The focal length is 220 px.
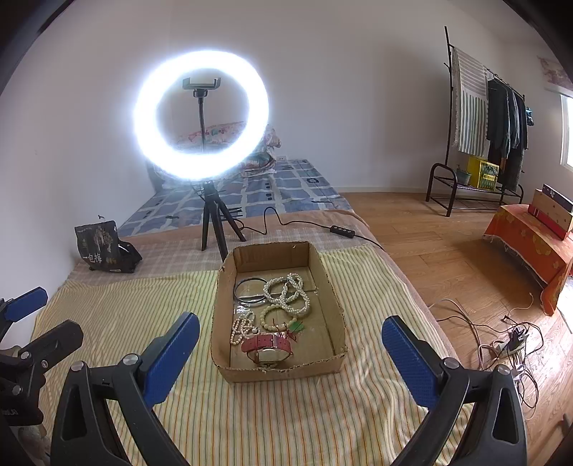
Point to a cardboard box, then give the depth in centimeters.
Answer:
[328,288], 34.1 centimeters

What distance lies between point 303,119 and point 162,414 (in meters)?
1.78

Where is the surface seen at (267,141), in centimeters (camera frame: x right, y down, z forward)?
(-11.2, -58.7, 108.7)

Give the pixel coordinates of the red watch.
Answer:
(267, 348)

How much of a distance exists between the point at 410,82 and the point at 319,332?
2.06 meters

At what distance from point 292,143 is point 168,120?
38.24 inches

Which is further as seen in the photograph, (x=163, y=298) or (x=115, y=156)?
(x=115, y=156)

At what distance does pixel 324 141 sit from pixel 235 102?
0.75 metres

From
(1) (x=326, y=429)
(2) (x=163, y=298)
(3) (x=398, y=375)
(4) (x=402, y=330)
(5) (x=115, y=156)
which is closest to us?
(4) (x=402, y=330)

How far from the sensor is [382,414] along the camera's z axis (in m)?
0.20

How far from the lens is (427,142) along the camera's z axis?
1573 millimetres

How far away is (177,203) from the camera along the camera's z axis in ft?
3.02

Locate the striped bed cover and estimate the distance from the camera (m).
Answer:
[118,315], 0.351 m

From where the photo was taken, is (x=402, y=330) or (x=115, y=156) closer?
(x=402, y=330)

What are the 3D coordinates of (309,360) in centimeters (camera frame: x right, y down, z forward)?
(3.0, 15.6, 28.5)

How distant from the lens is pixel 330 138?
1565 millimetres

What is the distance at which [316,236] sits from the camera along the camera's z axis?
0.58m

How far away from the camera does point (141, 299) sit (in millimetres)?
396

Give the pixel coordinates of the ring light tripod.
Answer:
(215,222)

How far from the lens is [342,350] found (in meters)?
0.24

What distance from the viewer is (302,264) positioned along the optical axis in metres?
0.46
